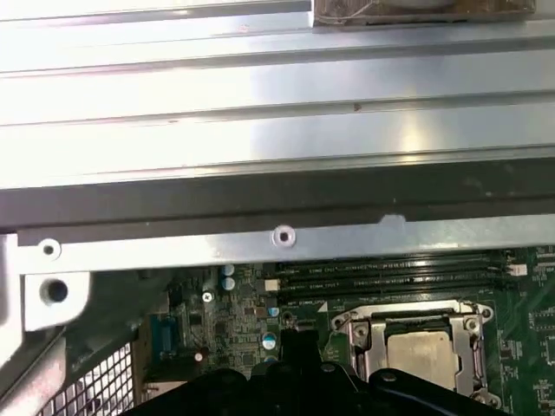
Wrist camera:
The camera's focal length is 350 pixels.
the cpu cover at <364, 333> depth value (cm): 21.0
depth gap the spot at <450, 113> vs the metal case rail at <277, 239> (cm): 17.9
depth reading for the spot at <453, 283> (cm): 21.6
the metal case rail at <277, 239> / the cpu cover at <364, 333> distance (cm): 16.3
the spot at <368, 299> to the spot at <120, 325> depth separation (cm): 7.8
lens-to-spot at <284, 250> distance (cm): 7.2
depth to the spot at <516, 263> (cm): 20.3
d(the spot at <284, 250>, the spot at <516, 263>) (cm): 19.4
